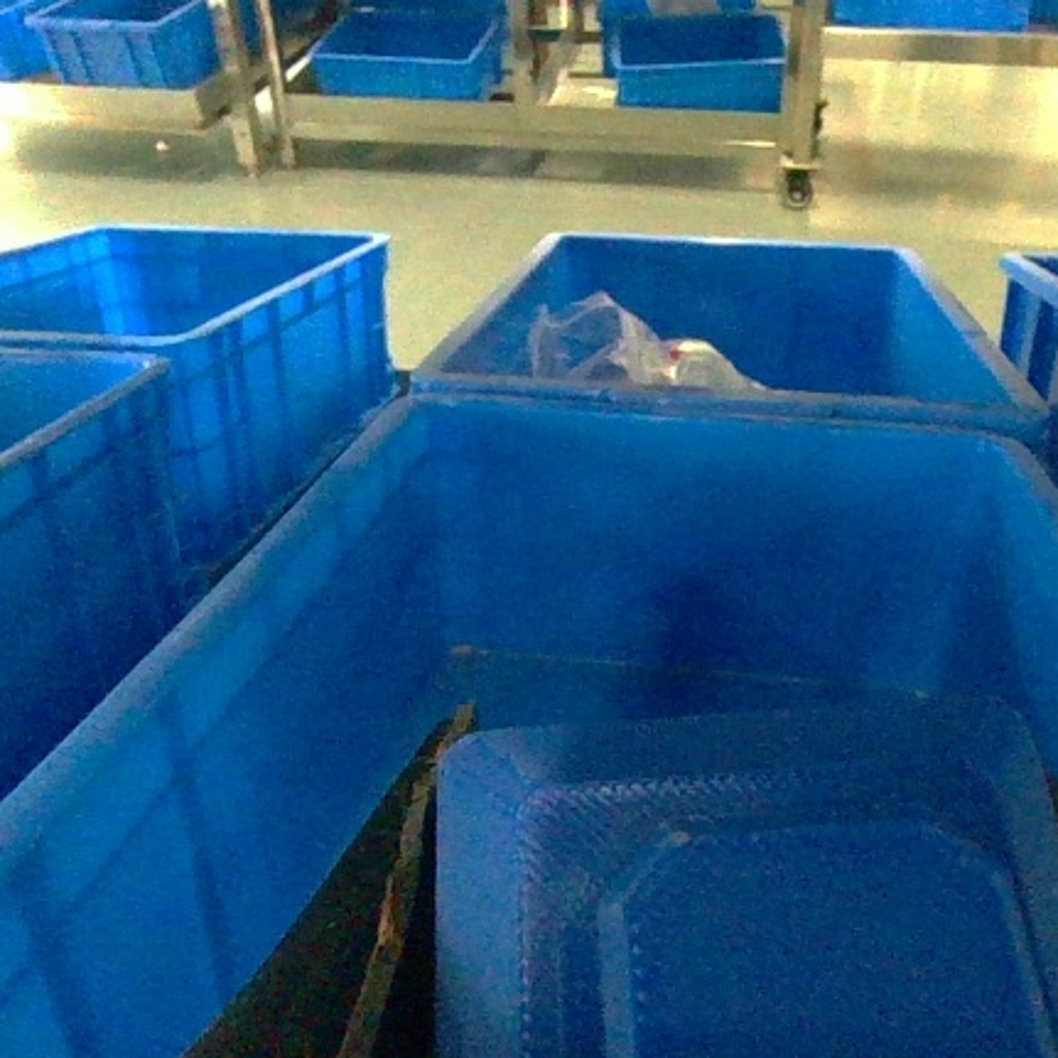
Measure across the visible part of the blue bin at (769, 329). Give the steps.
Physical span ≈ 35.0 cm
Edge pixels: (484, 303), (995, 350)
Span in pixels = √((995 − 484)² + (350 − 303)²) = 513 px
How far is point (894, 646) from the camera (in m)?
0.543
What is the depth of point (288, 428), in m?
0.776
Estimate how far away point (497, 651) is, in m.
0.579
